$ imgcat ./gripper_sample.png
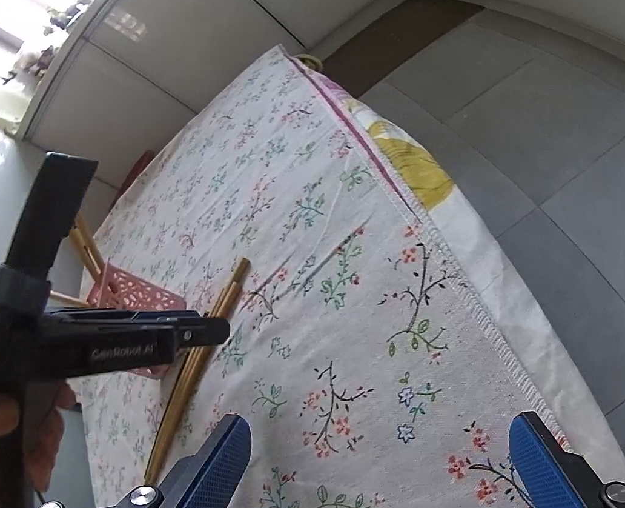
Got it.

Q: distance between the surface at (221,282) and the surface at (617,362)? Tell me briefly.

45.0 centimetres

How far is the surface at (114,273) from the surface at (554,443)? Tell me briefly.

36.5 centimetres or so.

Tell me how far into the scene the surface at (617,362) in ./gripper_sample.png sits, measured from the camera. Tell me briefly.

Close to 31.7 centimetres.

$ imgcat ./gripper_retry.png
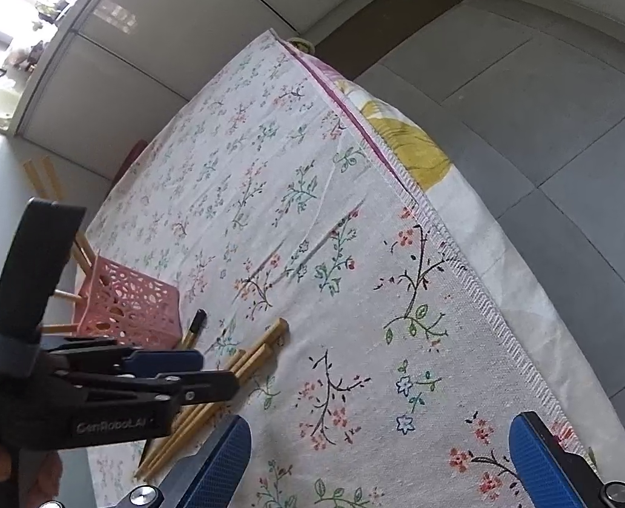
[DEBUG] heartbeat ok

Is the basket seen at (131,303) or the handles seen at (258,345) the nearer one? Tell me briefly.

Should be the handles.

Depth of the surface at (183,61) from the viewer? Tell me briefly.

I'd estimate 103.3 centimetres.

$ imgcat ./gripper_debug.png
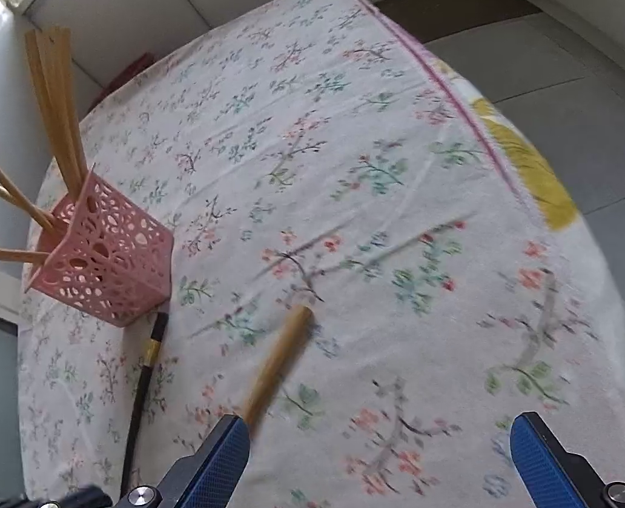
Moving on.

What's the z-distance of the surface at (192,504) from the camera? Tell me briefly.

6.9 centimetres, roughly.

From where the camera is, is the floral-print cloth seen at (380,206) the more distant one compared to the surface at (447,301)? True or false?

True

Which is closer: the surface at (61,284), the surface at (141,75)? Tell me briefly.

That would be the surface at (61,284).

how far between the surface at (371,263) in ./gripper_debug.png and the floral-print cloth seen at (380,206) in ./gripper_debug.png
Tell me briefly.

The distance is about 3.7 centimetres.

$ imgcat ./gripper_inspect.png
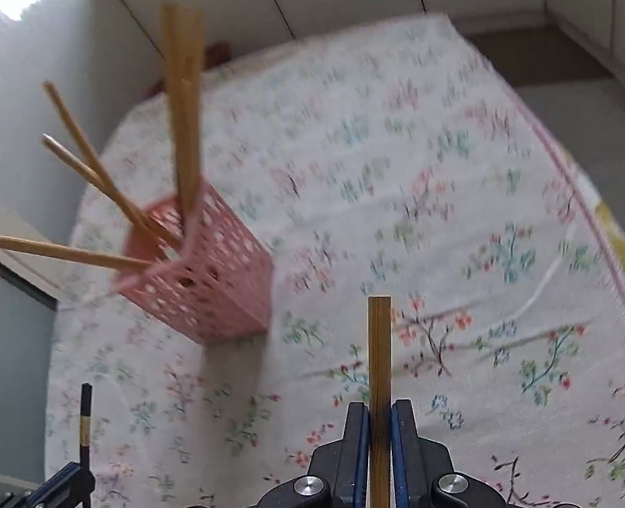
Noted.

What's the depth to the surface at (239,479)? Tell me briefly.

It's 20.8 centimetres away.

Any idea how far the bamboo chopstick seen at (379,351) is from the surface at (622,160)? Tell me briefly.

Approximately 76.7 centimetres.

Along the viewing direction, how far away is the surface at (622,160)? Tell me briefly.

That's 54.6 centimetres.

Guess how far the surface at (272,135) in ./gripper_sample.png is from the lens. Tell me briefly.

Roughly 40.8 centimetres from the viewpoint.

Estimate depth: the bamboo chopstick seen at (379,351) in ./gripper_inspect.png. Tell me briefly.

11.3 centimetres or so.

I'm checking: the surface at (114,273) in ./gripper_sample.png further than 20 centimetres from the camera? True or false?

True

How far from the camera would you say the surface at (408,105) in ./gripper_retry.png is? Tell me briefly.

72.6 centimetres or so.

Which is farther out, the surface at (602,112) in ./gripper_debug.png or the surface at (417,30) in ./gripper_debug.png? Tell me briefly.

The surface at (417,30) in ./gripper_debug.png is further away.

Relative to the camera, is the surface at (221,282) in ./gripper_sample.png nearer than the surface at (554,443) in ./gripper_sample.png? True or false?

False

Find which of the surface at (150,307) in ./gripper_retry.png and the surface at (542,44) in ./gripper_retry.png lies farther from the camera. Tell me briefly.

The surface at (542,44) in ./gripper_retry.png.

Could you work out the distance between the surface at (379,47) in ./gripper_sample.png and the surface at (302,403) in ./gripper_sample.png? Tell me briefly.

Approximately 110.1 centimetres.

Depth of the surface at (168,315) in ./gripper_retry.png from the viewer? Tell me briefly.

Around 34.4 centimetres.

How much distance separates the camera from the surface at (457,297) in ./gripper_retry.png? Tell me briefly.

Somewhere near 15.6 centimetres.

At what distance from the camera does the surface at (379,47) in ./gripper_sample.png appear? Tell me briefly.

101.6 centimetres, roughly.

